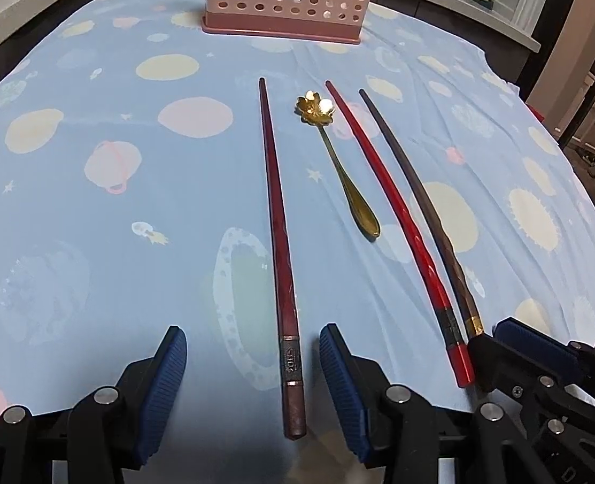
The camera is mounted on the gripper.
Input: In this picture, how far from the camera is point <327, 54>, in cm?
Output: Roughly 29.5 centimetres from the viewpoint.
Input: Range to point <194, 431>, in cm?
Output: The camera is 10.1 centimetres from point <194, 431>.
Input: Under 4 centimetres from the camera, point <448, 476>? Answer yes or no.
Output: No
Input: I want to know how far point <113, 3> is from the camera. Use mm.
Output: I'd say 326 millimetres.
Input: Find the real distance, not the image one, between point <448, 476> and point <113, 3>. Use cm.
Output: The distance is about 59.5 centimetres.
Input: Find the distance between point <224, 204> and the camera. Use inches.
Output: Depth: 6.3 inches.
